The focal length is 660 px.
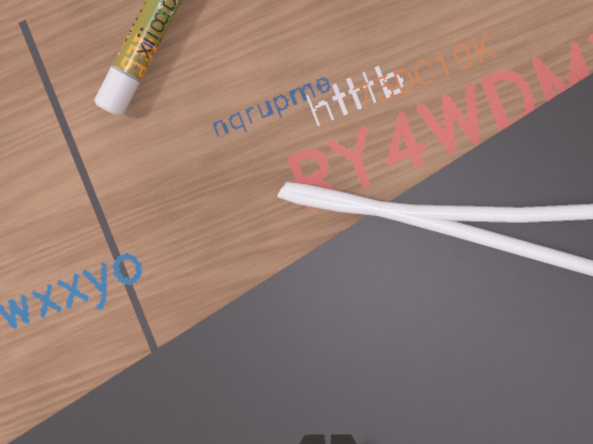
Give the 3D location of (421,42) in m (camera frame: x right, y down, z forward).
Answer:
(0.042, -0.061, 0.221)

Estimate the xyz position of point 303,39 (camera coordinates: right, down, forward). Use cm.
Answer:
(0.2, -6.3, 22.6)

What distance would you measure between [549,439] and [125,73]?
19.1 centimetres

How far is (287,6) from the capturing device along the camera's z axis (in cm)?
22.6

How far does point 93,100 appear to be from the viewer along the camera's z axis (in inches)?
9.29

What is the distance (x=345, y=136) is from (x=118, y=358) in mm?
115

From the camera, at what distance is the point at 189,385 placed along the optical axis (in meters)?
0.24

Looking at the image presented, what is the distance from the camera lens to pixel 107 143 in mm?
236

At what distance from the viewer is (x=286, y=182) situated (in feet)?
0.74

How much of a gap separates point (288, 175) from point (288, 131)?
0.61 inches

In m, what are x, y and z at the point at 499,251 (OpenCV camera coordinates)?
(0.069, 0.010, 0.221)

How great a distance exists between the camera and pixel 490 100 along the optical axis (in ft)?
0.72

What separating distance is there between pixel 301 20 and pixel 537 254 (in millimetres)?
112

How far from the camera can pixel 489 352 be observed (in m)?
0.22

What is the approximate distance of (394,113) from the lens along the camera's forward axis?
224 millimetres

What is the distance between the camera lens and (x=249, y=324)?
0.23 m

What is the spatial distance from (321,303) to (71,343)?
9.4 cm
